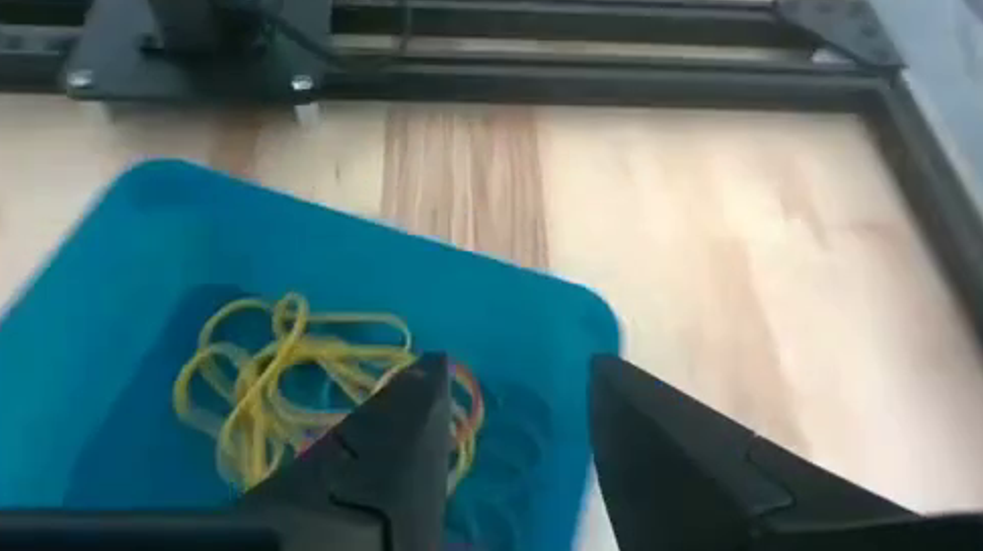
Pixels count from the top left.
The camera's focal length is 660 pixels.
In its own frame, the gripper should go toward the black frame rail near (414,75) by 35 mm to the left and 27 mm up.
In the gripper's forward direction, the gap from the tips to the black frame rail near (414,75) measures 264 mm.
